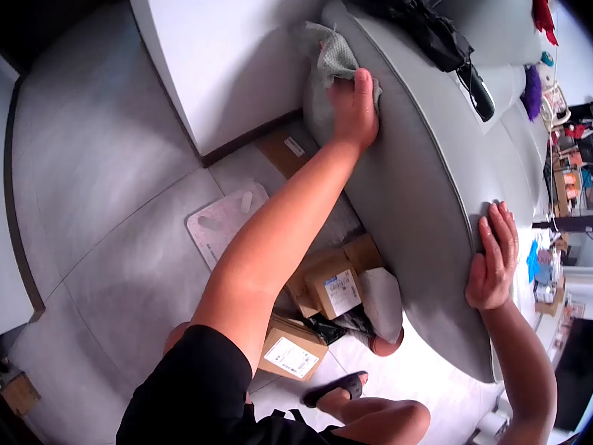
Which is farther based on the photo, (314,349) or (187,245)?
(187,245)

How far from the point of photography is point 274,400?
68.0 cm

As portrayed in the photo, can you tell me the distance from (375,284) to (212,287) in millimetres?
444

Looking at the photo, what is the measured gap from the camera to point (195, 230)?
2.187 feet

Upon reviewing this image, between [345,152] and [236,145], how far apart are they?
0.520 m

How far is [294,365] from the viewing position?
492 millimetres

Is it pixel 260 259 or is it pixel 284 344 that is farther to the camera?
pixel 284 344

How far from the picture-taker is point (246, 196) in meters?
0.706

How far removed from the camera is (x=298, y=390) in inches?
27.39

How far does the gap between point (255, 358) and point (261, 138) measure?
0.708 m

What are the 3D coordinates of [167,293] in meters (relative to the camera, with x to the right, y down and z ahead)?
(-0.441, 0.238, 0.658)

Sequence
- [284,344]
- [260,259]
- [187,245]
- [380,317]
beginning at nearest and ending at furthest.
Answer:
[260,259], [284,344], [380,317], [187,245]

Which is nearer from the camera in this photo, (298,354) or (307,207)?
(307,207)

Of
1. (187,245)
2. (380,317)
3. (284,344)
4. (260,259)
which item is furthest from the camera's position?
(187,245)

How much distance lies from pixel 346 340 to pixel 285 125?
32.90 inches

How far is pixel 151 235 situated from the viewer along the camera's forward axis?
631mm

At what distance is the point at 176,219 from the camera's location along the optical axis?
0.663m

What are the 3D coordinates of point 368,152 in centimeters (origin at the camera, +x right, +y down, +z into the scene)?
(12.0, -11.7, 35.4)

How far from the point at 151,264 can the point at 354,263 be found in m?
0.639

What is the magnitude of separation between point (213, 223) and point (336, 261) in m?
0.385

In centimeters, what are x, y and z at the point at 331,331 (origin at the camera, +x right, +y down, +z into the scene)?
(11.1, 34.0, 64.6)

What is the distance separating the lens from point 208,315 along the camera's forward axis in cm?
23.4

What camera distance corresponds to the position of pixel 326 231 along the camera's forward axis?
736 millimetres
